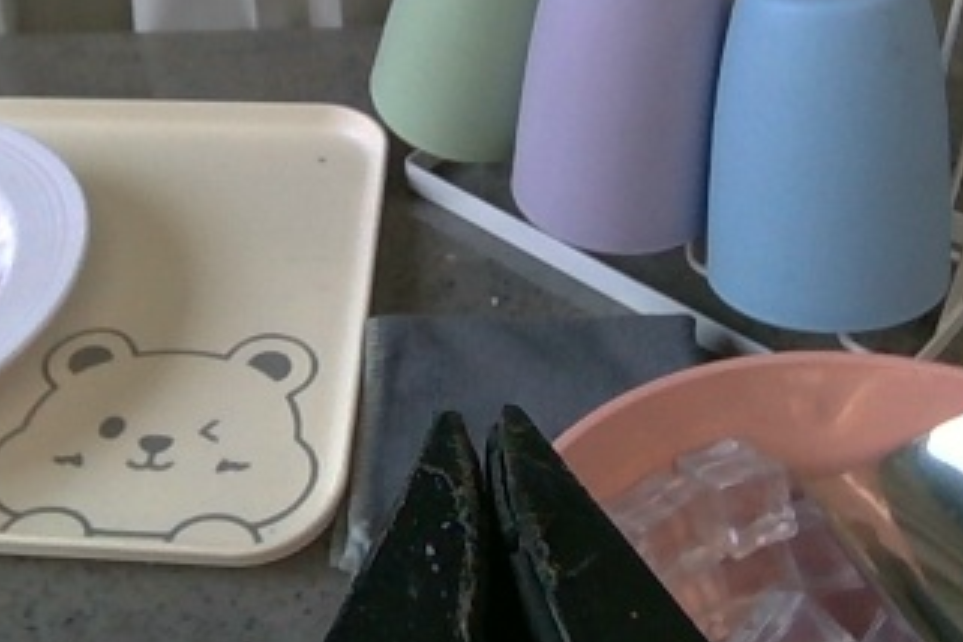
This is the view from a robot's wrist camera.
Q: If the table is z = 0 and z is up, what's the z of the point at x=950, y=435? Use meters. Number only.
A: 0.079
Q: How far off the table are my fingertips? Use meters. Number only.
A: 0.233
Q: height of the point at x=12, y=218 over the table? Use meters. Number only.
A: 0.027
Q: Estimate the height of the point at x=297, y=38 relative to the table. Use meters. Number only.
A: 0.000
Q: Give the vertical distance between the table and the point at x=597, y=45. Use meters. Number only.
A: 0.127
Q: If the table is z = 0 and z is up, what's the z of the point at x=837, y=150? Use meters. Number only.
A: 0.115
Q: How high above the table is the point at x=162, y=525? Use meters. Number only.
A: 0.000
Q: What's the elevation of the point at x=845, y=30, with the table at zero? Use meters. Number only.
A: 0.151
